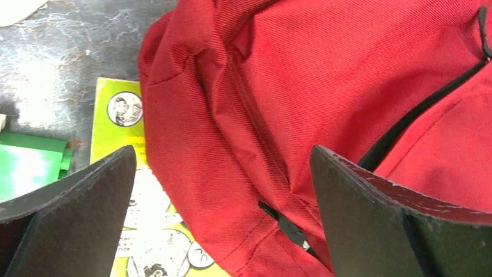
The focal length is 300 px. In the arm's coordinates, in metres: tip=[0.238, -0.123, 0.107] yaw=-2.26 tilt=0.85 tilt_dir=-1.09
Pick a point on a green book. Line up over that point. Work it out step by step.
Green book: pixel (161, 256)
Going straight down, the gripper lands at: (198, 140)
Offset right in the picture ~ -0.017 m
Offset up in the picture ~ -0.092 m
Picture right, in the arm's axes = (cos(yaw), sin(yaw)) = (cos(-2.26), sin(-2.26)) = (-0.636, -0.772)
Picture up, in the arm's axes = (-sin(yaw), cos(yaw)) = (0.772, -0.636)
Move = offset right * picture right + offset up * picture up = -0.017 * (-0.636, -0.772) + (-0.092) * (0.772, -0.636) = (-0.060, 0.072) m
Target = tip + move = (0.238, -0.123) + (-0.060, 0.072) = (0.178, -0.051) m
Length of the move = sqrt((-0.060)**2 + 0.072**2) = 0.094 m
Already lined up (within 0.02 m)? 0.094 >= 0.02, so no
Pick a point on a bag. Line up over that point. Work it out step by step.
Bag: pixel (319, 46)
Going straight down, the gripper lands at: (198, 140)
Offset right in the picture ~ 0.082 m
Offset up in the picture ~ 0.059 m
Picture right, in the arm's axes = (cos(yaw), sin(yaw)) = (cos(-2.26), sin(-2.26)) = (-0.636, -0.772)
Picture up, in the arm's axes = (-sin(yaw), cos(yaw)) = (0.772, -0.636)
Move = offset right * picture right + offset up * picture up = 0.082 * (-0.636, -0.772) + 0.059 * (0.772, -0.636) = (-0.007, -0.101) m
Target = tip + move = (0.238, -0.123) + (-0.007, -0.101) = (0.231, -0.224) m
Length of the move = sqrt((-0.007)**2 + (-0.101)**2) = 0.101 m
Already lined up (within 0.02 m)? 0.101 >= 0.02, so no
